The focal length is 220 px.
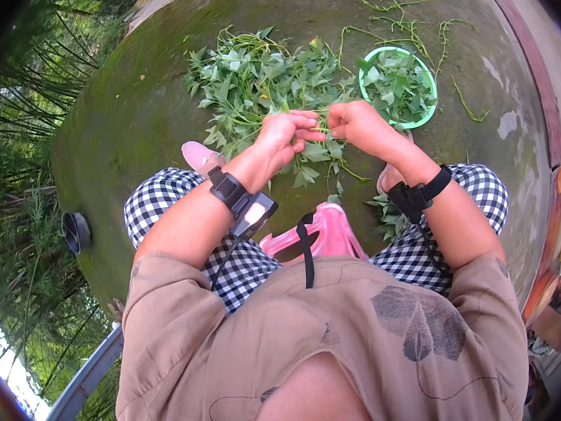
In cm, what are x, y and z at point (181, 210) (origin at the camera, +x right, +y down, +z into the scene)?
(-13.1, 0.0, 26.4)

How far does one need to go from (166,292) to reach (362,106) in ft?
1.139

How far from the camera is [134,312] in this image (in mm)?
178

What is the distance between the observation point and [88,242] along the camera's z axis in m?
1.089

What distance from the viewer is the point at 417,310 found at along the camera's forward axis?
186 millimetres

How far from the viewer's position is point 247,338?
0.623 feet

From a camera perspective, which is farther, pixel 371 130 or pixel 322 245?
pixel 322 245

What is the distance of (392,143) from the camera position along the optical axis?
25.3 cm

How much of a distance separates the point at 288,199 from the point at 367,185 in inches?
11.45

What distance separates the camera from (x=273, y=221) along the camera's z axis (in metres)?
0.808

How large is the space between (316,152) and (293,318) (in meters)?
0.294

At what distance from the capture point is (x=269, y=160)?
0.310 meters

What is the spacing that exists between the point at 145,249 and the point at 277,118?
27.3 cm

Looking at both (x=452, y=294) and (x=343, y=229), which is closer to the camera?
(x=452, y=294)

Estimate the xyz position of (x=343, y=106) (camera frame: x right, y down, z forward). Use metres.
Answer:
(0.093, -0.155, 0.287)

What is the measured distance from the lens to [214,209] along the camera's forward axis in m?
0.276

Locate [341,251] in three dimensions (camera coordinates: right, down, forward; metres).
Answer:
(0.152, 0.104, 0.522)

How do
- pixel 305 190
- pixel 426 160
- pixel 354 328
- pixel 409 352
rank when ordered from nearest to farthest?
pixel 409 352
pixel 354 328
pixel 426 160
pixel 305 190

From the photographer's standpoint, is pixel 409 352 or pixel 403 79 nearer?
pixel 409 352

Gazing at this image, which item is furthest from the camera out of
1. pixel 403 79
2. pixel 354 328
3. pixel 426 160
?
pixel 403 79

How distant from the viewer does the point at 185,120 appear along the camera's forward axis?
738 mm

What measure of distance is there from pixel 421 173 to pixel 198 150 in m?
0.690

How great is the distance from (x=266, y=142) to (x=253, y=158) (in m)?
0.031
